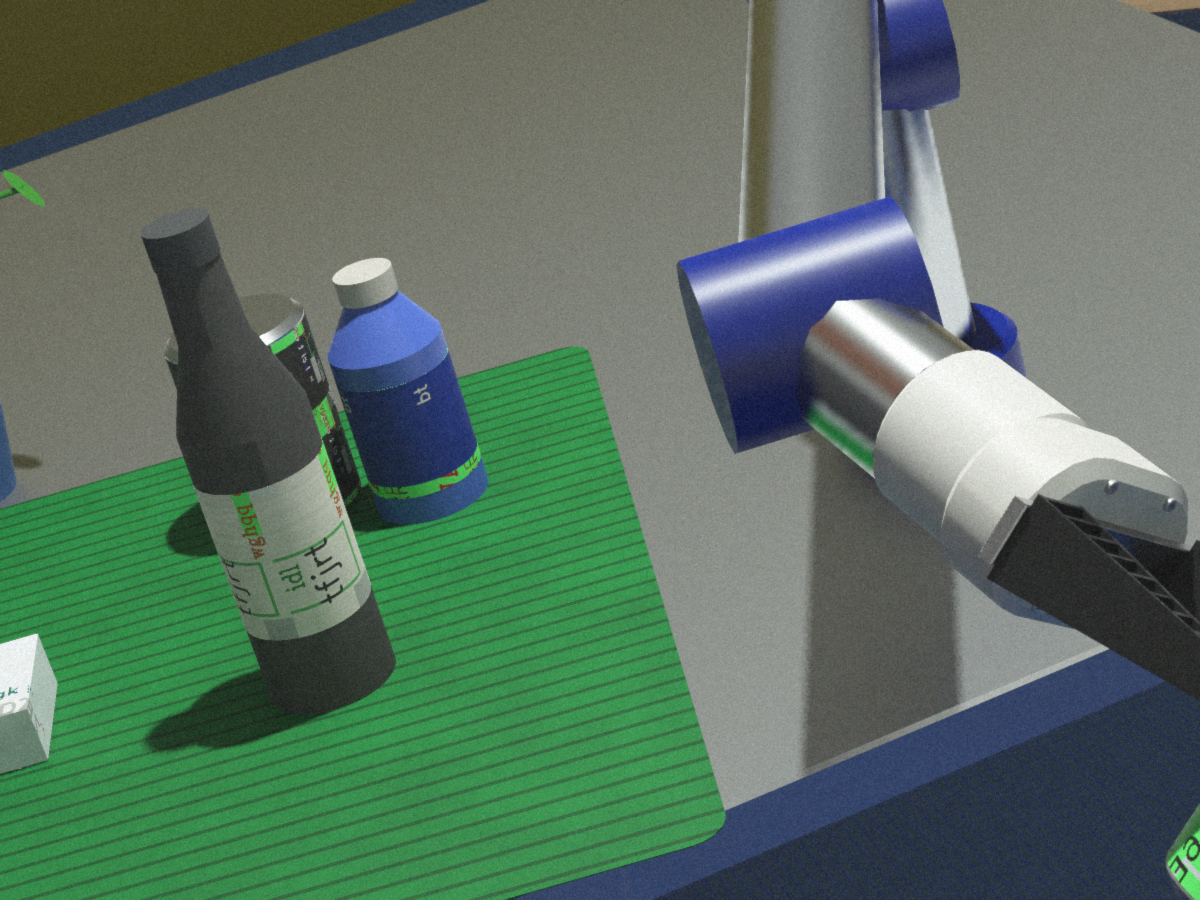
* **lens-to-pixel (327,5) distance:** 4.8 m
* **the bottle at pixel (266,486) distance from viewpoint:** 1.2 m
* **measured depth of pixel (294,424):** 1.2 m
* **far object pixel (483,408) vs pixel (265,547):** pixel (483,408)
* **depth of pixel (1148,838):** 2.1 m
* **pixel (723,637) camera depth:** 1.2 m
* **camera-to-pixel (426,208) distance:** 1.8 m
